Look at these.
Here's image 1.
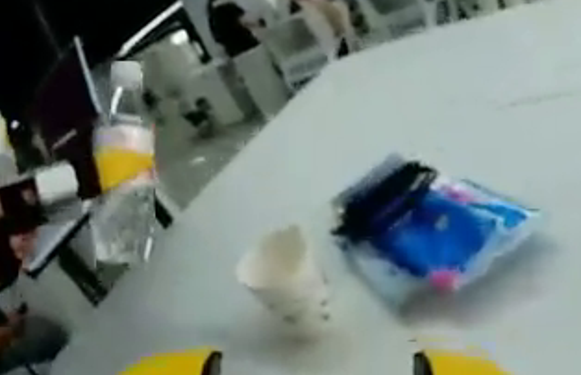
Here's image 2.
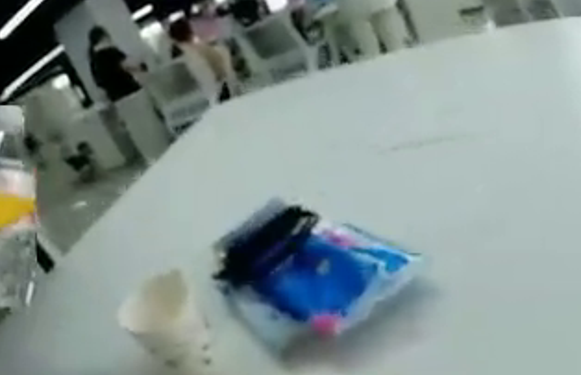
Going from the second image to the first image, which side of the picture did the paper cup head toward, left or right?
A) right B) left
A
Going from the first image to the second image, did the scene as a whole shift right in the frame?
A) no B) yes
A
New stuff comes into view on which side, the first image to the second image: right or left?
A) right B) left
A
